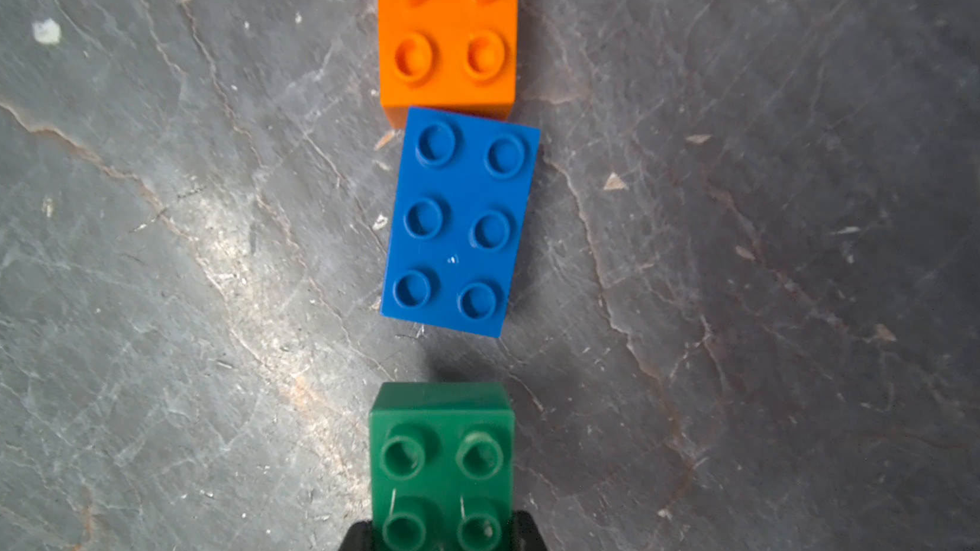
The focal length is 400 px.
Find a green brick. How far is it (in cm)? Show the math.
Location: (443, 429)
Edge pixels: (376, 534), (508, 534)
Apparent span = 508 - 376 = 132 px
Real span ≈ 2.8 cm
Depth = focal length · real span / apparent span = 400 · 2.8 / 132 = 8.5 cm
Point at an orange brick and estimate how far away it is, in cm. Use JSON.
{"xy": [447, 26], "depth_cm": 9.1}
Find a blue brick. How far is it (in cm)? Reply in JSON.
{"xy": [467, 157], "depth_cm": 9.5}
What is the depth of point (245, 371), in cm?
12.7
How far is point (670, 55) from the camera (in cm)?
10.6
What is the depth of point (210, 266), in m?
0.122
